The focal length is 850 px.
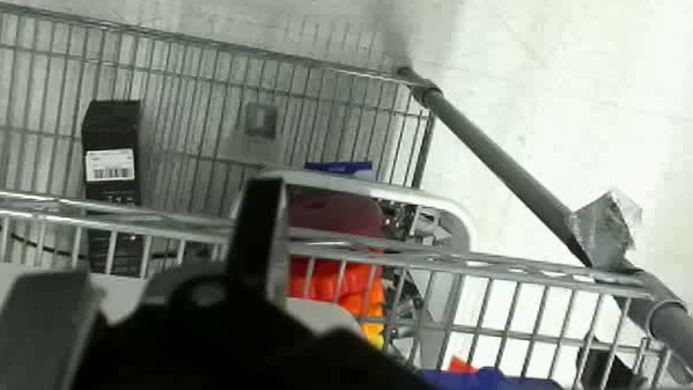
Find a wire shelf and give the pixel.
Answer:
[9,17]

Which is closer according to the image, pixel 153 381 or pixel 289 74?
pixel 153 381

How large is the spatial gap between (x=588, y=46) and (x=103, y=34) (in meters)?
0.73

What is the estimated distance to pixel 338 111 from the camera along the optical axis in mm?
1231

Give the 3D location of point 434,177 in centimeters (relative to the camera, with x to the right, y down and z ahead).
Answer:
(13.5, -2.8, 129.8)

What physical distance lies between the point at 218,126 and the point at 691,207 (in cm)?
81.5

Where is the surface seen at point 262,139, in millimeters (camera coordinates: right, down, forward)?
(-121, -81, 1225)

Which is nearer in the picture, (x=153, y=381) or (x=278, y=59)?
(x=153, y=381)

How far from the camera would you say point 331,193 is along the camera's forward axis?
1.06 metres

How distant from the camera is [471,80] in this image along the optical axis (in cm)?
129.4

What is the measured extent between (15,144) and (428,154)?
588 mm

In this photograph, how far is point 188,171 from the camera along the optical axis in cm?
122.4

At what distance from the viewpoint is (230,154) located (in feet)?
4.02

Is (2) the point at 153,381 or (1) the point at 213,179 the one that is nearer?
(2) the point at 153,381

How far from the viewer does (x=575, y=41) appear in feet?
4.28

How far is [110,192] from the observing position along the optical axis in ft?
3.25

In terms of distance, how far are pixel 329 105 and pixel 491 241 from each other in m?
0.34

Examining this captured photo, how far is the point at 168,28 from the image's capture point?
1173mm
